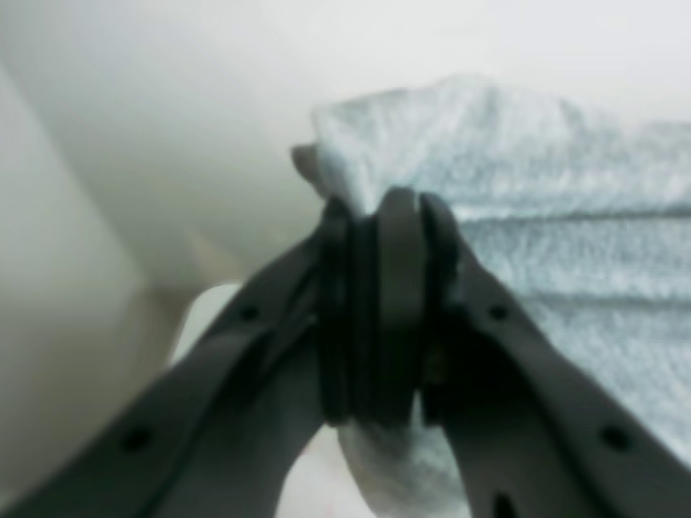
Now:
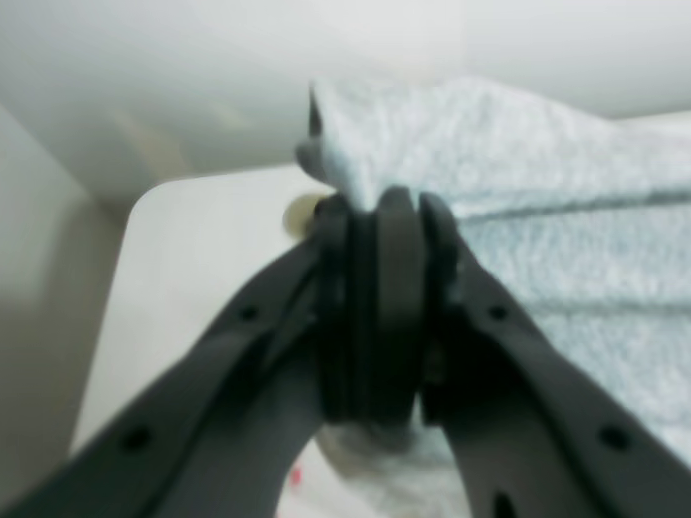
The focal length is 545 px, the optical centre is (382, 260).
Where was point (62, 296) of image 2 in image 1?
[113, 368]
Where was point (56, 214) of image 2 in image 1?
[123, 292]
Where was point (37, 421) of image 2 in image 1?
hidden
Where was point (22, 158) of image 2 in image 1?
[106, 240]
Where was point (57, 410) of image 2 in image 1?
hidden
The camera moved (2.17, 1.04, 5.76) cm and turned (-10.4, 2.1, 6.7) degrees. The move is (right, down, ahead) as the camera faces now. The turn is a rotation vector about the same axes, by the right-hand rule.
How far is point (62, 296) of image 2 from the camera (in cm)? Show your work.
Match in image 1: (113, 368)
Lens distortion: small
Corrected for the turn = (113, 368) rotated by (10.4, -2.1, -6.7) degrees = (103, 300)
Disparity in x = 103 - 62 = 41 px
Pixels from centre = 103 - 382 = -279 px
Depth = (focal length * move right - pixels from centre * move ahead) / disparity = (545 * 2.17 - (-279) * 5.76) / 41 = (1182.65 - (-1607.04)) / 41 = 2789.69 / 41 = 68.0 cm
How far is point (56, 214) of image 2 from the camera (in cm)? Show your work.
Match in image 1: (123, 292)
Lens distortion: small
Corrected for the turn = (123, 292) rotated by (10.4, -2.1, -6.7) degrees = (98, 225)
Disparity in x = 98 - 56 = 42 px
Pixels from centre = 98 - 382 = -284 px
Depth = (focal length * move right - pixels from centre * move ahead) / disparity = (545 * 2.17 - (-284) * 5.76) / 42 = (1182.65 - (-1635.84)) / 42 = 2818.49 / 42 = 67.1 cm
